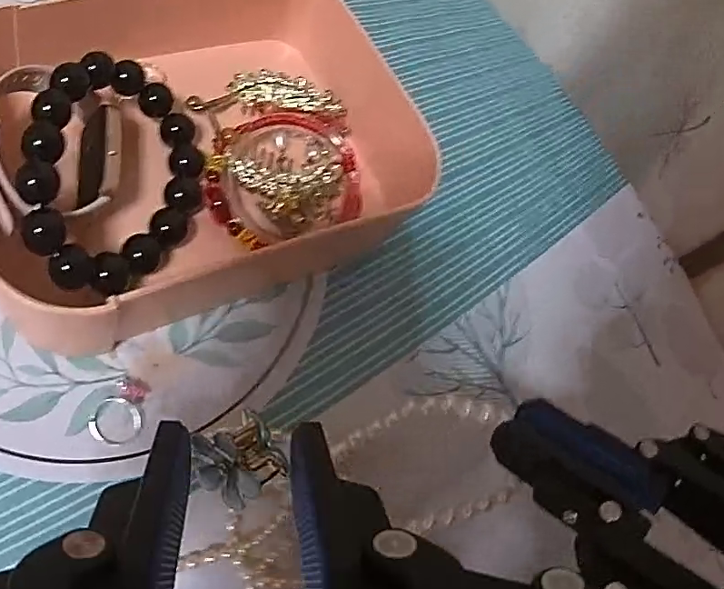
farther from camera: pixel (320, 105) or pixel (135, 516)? pixel (320, 105)
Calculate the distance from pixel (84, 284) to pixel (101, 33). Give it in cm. 11.9
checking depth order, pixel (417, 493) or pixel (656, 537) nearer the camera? pixel (417, 493)
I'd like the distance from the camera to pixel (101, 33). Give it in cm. 20.5
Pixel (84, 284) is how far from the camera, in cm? 17.0
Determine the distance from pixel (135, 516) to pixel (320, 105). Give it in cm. 21.6
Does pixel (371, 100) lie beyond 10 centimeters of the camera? yes
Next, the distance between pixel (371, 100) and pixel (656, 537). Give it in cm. 29.4
